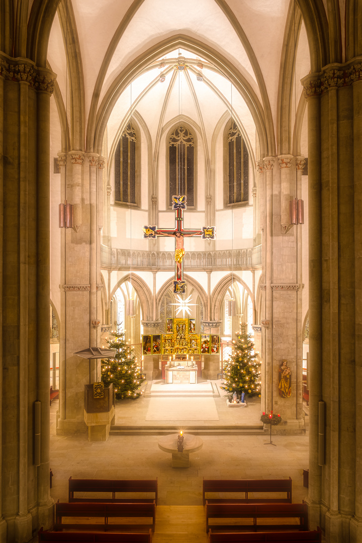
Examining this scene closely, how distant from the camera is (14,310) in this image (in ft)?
23.8

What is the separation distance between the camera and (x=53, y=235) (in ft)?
53.0

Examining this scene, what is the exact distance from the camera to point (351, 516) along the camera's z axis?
7.16 meters

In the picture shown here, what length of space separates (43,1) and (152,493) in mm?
10039

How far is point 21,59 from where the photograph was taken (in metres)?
7.30

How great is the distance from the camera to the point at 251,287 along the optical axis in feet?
67.1

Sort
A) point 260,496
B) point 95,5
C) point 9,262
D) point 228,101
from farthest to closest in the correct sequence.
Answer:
1. point 228,101
2. point 95,5
3. point 260,496
4. point 9,262

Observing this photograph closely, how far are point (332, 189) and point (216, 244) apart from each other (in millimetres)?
14666

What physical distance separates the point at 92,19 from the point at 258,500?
13116mm

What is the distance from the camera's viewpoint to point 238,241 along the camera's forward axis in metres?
21.3

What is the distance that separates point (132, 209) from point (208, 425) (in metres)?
11.5

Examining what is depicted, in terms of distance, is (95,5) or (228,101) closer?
(95,5)

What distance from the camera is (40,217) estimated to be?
7746 millimetres

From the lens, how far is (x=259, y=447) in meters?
12.5

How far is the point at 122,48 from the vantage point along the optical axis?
13883 millimetres

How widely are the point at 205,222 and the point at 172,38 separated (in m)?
9.58

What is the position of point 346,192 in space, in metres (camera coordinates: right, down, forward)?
(2.83, -1.35, 7.43)

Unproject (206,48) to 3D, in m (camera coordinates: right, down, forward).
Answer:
(0.86, -7.54, 14.68)

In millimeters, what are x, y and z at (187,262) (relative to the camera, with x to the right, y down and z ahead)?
(344, -446, 22016)

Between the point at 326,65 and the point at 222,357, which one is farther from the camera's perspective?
the point at 222,357

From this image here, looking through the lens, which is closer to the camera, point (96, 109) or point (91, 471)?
point (91, 471)

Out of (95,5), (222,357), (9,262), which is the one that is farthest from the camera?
(222,357)

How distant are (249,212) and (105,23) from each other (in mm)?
10801
